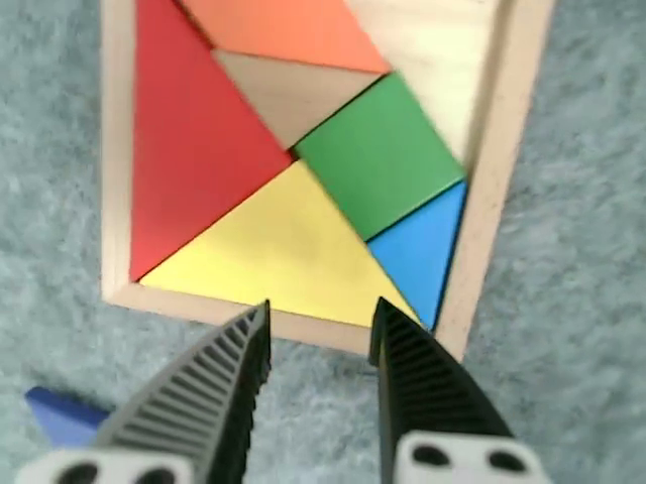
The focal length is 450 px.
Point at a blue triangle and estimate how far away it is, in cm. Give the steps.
Position in the image: (71, 424)
Endpoints: (52, 443), (69, 398)
Size in pixels = √((69 − 52)² + (443 − 398)²) = 48 px
True size ≈ 1.9 cm
Depth = focal length × true size / size in pixels = 450 × 1.9 / 48 = 17.8 cm
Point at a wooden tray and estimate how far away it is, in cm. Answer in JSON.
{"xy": [467, 54], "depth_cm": 12.5}
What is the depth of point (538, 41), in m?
0.118
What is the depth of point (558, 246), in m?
0.142
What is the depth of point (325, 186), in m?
0.137
